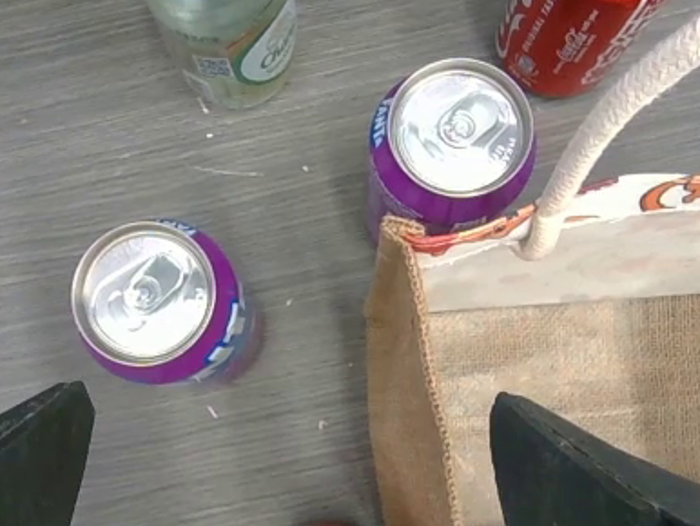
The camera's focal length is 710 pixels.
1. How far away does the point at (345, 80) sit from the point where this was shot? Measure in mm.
roughly 398 millimetres
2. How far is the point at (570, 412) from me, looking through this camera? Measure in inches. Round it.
roughly 14 inches
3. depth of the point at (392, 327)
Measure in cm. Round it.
roughly 26 centimetres
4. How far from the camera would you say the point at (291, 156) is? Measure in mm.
roughly 388 millimetres
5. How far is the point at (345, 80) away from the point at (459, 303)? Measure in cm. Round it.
roughly 14 centimetres
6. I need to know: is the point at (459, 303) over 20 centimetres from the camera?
yes
